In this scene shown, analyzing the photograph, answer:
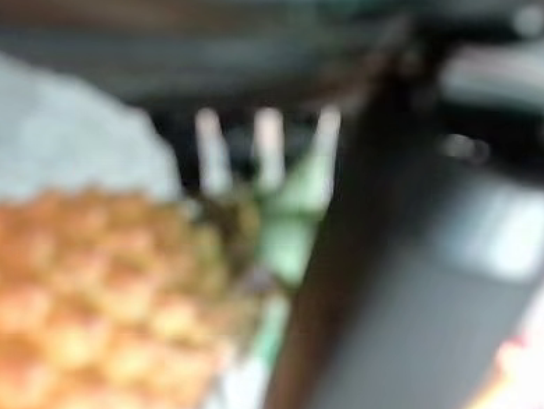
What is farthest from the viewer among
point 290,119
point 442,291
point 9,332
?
point 290,119

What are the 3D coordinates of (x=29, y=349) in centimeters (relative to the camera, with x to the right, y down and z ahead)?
(-5.5, 3.3, 9.5)

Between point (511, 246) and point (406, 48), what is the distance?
31 mm

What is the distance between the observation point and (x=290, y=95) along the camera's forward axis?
7.5 cm

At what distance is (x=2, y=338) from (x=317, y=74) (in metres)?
0.09

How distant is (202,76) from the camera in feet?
0.22

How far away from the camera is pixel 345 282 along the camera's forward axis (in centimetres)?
6.0

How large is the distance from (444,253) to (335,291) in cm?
1.8

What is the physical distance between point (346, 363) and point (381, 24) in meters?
0.05

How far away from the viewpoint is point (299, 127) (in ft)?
0.47

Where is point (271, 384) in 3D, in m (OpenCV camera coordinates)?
(0.000, 0.035, 0.080)

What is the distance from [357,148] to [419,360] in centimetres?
3.1

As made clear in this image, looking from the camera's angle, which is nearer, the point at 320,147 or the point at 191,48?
the point at 191,48

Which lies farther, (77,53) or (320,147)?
(320,147)

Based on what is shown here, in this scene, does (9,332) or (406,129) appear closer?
(406,129)

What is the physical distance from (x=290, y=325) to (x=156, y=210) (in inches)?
2.86

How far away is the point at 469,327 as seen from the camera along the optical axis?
0.173 ft

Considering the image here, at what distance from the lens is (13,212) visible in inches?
4.49

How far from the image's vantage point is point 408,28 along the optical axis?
56 millimetres

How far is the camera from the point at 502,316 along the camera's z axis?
0.05 meters

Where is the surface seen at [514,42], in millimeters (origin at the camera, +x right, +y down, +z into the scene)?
(30, -20, 54)

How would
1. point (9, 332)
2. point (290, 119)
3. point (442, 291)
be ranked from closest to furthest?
point (442, 291), point (9, 332), point (290, 119)

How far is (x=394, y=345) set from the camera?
58mm
